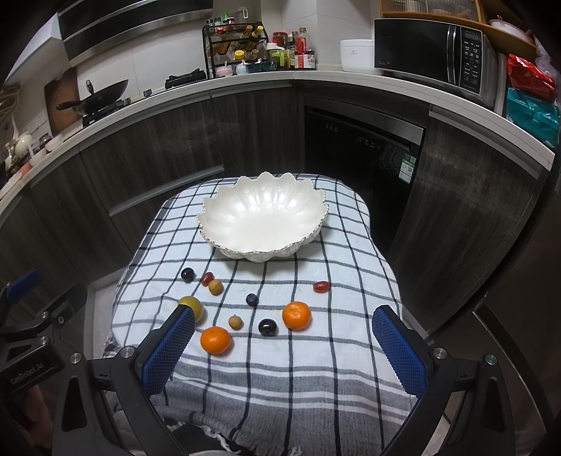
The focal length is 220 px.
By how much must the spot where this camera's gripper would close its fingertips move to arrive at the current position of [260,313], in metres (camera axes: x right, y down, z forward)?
(-0.039, 0.081, 0.213)

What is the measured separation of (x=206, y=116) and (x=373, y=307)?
33.68 inches

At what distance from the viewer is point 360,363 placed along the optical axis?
25.4 centimetres

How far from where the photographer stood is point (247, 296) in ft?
1.16

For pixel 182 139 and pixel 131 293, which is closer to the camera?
pixel 131 293

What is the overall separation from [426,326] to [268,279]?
649 mm

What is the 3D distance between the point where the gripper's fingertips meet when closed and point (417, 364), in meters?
0.09

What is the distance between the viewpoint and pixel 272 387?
25.0 cm

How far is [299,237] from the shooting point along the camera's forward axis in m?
0.45

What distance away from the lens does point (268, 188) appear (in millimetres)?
552

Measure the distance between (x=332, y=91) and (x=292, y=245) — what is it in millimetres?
643

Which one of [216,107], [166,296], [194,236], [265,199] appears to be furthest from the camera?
[216,107]

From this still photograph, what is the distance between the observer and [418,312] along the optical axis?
655 mm

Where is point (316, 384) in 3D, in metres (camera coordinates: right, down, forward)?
(0.044, 0.193, 0.244)

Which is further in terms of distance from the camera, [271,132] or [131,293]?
[271,132]

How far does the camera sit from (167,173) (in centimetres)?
78.9

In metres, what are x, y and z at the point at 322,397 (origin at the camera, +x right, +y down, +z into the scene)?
(0.051, 0.204, 0.227)

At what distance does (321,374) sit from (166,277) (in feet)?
1.15

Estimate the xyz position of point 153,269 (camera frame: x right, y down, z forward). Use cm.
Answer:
(-28.9, 6.2, 41.4)

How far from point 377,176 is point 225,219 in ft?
1.64

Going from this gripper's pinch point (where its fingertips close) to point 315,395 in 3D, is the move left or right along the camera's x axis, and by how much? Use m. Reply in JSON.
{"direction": "right", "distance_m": 0.041}

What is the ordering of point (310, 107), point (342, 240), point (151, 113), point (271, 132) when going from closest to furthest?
point (342, 240)
point (151, 113)
point (310, 107)
point (271, 132)

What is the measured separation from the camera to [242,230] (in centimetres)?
48.7

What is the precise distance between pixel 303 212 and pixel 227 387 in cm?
40.0

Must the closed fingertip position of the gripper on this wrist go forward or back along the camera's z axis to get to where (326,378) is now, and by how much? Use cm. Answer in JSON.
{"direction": "forward", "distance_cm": 11.8}

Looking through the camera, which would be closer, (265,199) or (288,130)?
(265,199)

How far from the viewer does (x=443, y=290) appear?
0.52 meters
